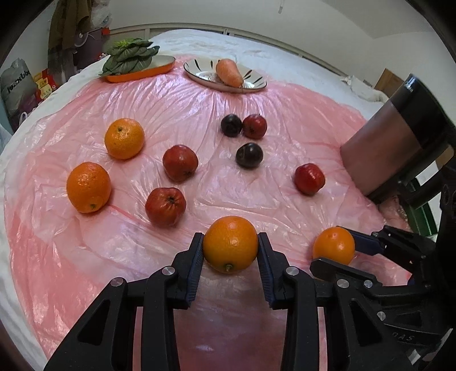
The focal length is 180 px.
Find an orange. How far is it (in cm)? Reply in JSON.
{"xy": [230, 247], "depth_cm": 9.9}
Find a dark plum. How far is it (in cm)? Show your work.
Pixel: (248, 155)
Endpoints: (235, 156), (263, 156)
Size in pixels = 263 − 235 = 28 px
Real size ≈ 2.9 cm
Depth = focal length × real size / size in pixels = 180 × 2.9 / 28 = 18.6 cm
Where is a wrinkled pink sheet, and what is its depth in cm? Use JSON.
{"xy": [256, 96], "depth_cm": 29.1}
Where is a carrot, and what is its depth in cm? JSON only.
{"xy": [228, 72], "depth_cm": 27.4}
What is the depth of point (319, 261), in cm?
10.9
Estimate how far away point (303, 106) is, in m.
0.317
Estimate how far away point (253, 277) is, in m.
0.116
